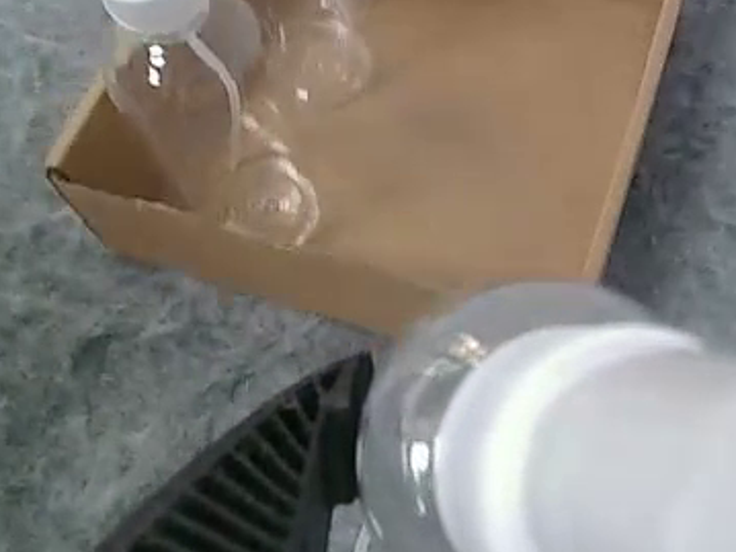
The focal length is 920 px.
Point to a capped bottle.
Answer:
[669,522]

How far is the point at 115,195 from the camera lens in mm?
281

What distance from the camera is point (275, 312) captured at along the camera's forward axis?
0.971 ft

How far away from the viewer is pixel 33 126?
338 millimetres

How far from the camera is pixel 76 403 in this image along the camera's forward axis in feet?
0.952

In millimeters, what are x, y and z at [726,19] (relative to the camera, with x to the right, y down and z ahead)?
(132, -95, 325)

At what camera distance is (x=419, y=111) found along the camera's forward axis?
322 mm

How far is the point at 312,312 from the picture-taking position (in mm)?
290

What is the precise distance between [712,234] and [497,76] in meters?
0.095

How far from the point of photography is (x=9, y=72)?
0.351 meters

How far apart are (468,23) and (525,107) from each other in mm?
44

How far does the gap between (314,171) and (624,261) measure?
0.354ft

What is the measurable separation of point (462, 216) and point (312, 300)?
59 mm

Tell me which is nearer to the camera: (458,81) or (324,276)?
(324,276)

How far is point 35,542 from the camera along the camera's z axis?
0.274m

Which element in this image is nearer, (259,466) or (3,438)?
(259,466)

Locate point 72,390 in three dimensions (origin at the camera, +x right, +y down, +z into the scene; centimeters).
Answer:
(-8.7, 3.4, 29.2)

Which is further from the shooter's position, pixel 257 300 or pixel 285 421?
pixel 257 300
